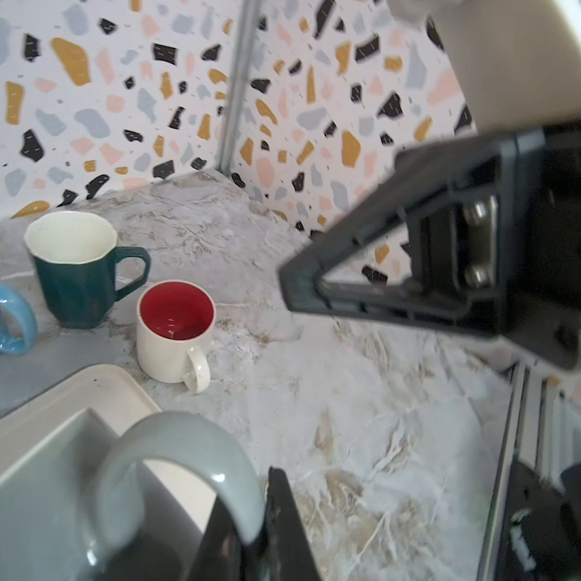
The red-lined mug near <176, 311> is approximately 8 centimetres in width.
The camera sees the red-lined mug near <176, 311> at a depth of 40 centimetres.
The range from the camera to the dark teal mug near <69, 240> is 37 centimetres.
